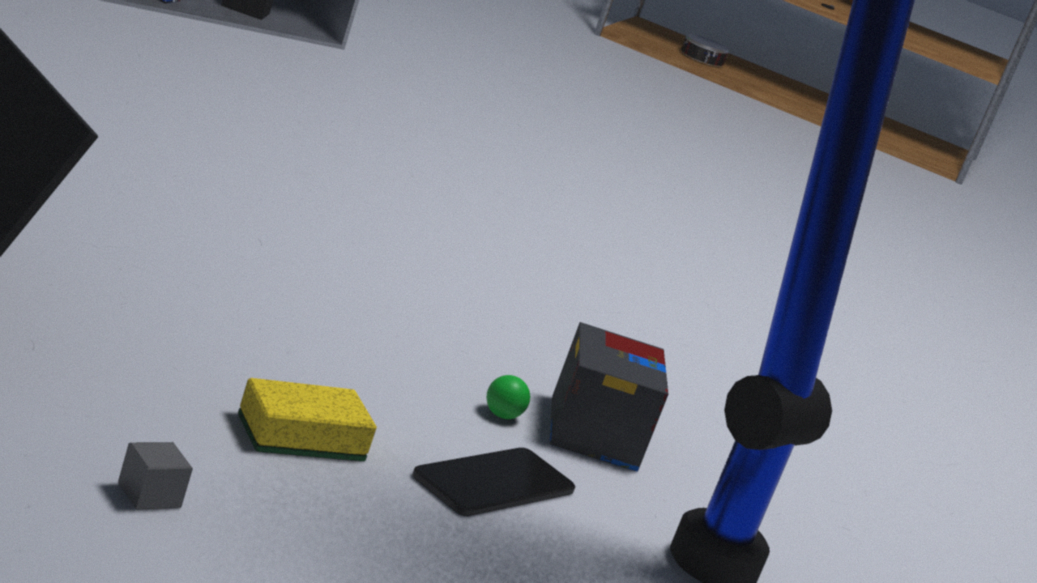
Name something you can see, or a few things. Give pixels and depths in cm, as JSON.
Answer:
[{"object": "cube", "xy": [155, 475], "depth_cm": 124.2}, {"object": "box", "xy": [608, 397], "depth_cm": 155.2}]

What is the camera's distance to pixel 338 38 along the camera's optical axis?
2585 millimetres

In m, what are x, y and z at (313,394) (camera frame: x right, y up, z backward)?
(-0.167, -0.084, -1.428)

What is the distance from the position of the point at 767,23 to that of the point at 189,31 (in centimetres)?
188.1

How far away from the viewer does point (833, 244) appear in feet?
4.431

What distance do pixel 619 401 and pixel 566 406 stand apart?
47 mm

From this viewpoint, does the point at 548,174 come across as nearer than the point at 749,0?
Yes

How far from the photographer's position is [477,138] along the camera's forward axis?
237.8 centimetres

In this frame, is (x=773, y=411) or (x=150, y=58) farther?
(x=150, y=58)

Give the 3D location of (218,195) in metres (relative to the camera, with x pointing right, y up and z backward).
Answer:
(-0.318, 0.102, -1.868)

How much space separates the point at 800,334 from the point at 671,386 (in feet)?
1.414

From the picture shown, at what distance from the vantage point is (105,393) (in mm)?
1390

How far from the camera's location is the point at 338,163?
2095 millimetres

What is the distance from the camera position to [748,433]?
4.551ft

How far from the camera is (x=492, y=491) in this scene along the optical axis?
1.433 meters

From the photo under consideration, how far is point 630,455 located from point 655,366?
86 millimetres

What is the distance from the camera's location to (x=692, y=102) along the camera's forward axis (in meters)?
2.999

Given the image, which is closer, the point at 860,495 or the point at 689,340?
the point at 860,495
